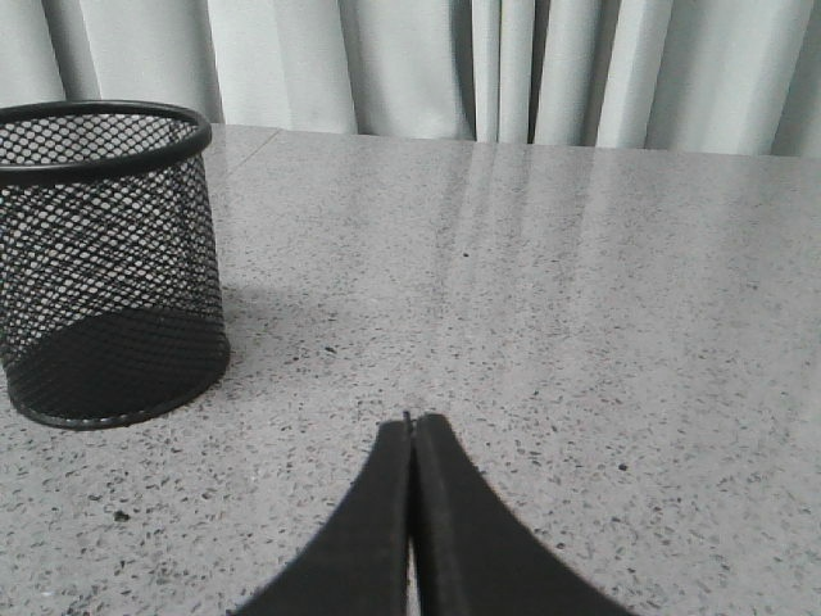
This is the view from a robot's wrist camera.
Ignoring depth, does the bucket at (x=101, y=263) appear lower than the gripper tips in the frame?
no
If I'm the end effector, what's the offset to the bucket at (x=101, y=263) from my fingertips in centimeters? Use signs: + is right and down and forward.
(-9.9, -0.9, 9.6)
